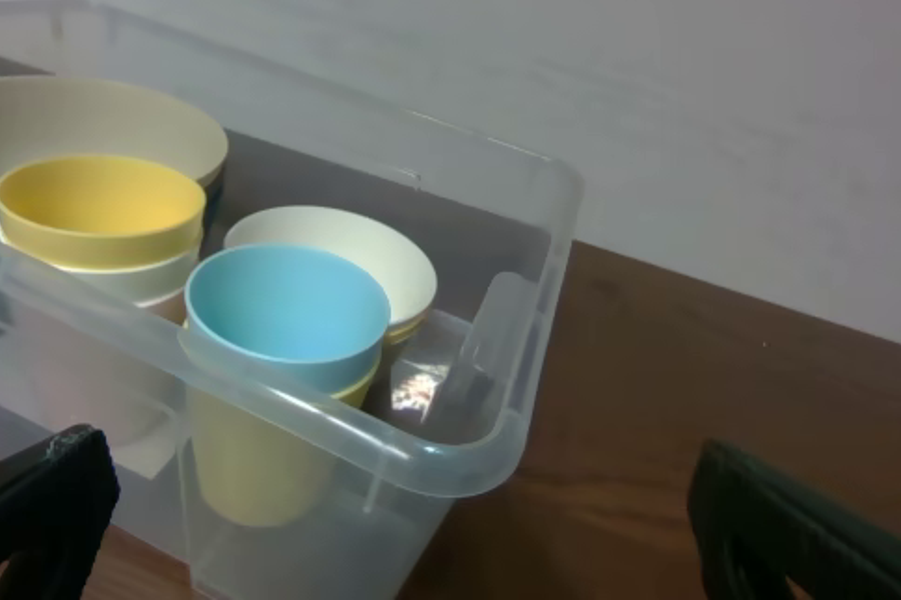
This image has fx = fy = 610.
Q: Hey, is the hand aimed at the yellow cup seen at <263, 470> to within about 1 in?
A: Nope.
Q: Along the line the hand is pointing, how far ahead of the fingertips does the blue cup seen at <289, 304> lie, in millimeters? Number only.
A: 149
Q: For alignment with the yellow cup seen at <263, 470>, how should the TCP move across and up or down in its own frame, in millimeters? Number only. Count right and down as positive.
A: [-38, 57]
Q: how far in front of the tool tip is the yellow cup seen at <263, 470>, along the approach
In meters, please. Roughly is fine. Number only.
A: 0.06
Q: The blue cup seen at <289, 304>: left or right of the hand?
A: left
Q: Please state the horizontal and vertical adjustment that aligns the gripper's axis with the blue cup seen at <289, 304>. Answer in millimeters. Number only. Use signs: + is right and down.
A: [-44, 49]
